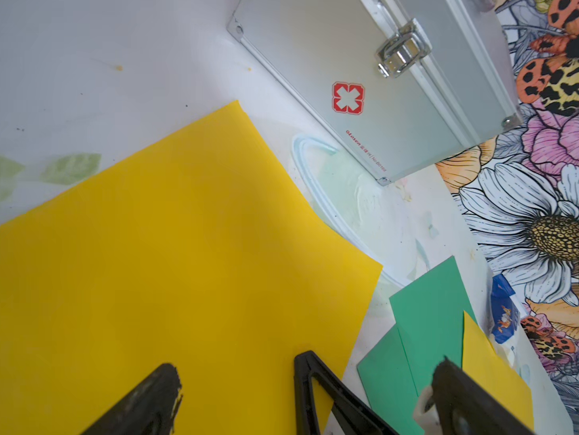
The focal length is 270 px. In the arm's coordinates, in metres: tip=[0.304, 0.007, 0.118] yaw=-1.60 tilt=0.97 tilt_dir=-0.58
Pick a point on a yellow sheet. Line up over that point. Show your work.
Yellow sheet: pixel (184, 263)
Where the gripper would land: (211, 353)
Error right in the picture ≈ -0.023 m
Error up in the picture ≈ 0.053 m
Picture right, in the arm's axes = (cos(yaw), sin(yaw)) = (cos(-1.60), sin(-1.60)) = (-0.029, -1.000)
Picture up, in the arm's axes = (-sin(yaw), cos(yaw)) = (1.000, -0.029)
Move = error right · picture right + error up · picture up = -0.023 · (-0.029, -1.000) + 0.053 · (1.000, -0.029) = (0.054, 0.021) m
New position = tip + move = (0.304, 0.007) + (0.054, 0.021) = (0.358, 0.028) m
Distance to move = √(0.054² + 0.021²) = 0.058 m
Lined up before moving (within 0.02 m)? 0.058 ≥ 0.02, so no
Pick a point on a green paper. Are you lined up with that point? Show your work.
Green paper: pixel (382, 369)
Where the gripper would land: (211, 353)
Error right in the picture ≈ 0.186 m
Error up in the picture ≈ -0.028 m
Picture right, in the arm's axes = (cos(yaw), sin(yaw)) = (cos(-1.60), sin(-1.60)) = (-0.029, -1.000)
Picture up, in the arm's axes = (-sin(yaw), cos(yaw)) = (1.000, -0.029)
Move = error right · picture right + error up · picture up = 0.186 · (-0.029, -1.000) + (-0.028) · (1.000, -0.029) = (-0.033, -0.185) m
New position = tip + move = (0.304, 0.007) + (-0.033, -0.185) = (0.271, -0.178) m
Distance to move = √((-0.033)² + (-0.185)²) = 0.188 m
Lined up (within 0.02 m)? 0.188 ≥ 0.02, so no
